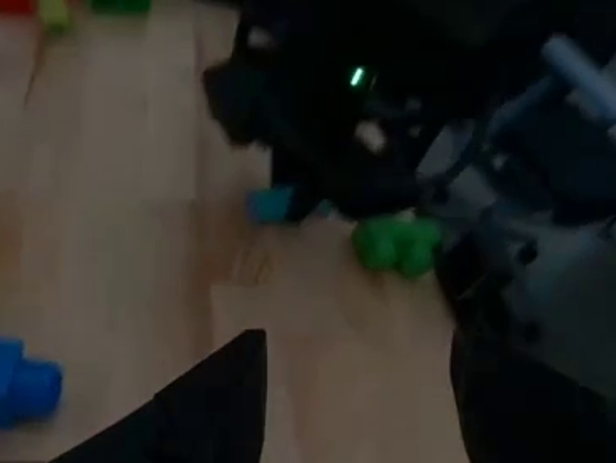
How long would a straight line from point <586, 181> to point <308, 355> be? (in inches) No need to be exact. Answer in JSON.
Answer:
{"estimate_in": 51}
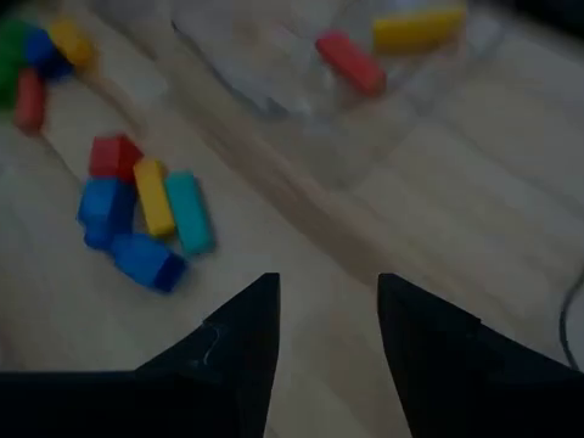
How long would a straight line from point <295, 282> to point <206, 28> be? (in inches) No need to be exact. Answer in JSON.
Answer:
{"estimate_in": 12}
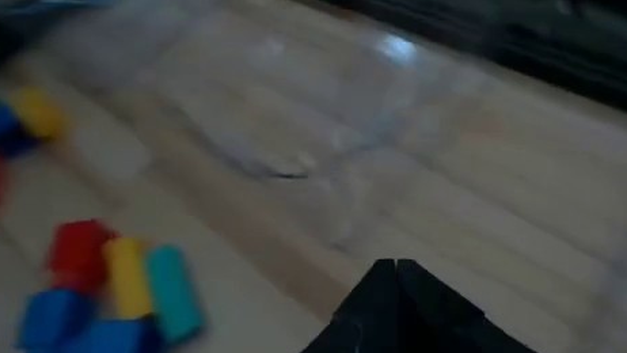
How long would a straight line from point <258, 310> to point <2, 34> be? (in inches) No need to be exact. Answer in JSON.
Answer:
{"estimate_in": 21}
